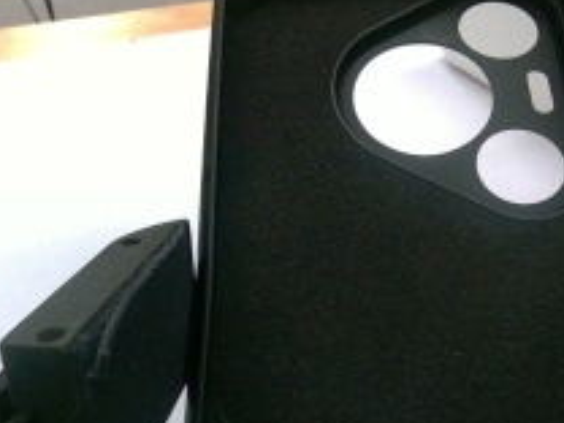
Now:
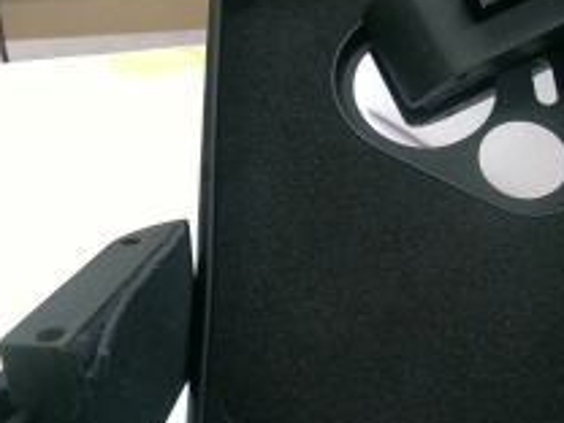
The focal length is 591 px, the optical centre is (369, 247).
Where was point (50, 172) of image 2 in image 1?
[140, 135]
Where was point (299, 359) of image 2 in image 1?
moved
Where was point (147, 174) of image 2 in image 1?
hidden
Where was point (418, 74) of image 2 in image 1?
moved
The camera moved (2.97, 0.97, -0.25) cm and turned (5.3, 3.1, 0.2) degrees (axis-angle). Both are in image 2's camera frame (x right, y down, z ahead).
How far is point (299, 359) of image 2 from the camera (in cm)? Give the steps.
Same point in image 1: it moved, so can't triangulate
Estimated depth ~ 8.6 cm
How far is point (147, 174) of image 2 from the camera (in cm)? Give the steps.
Same point in image 1: hidden, so can't triangulate
Estimated depth ~ 30.7 cm
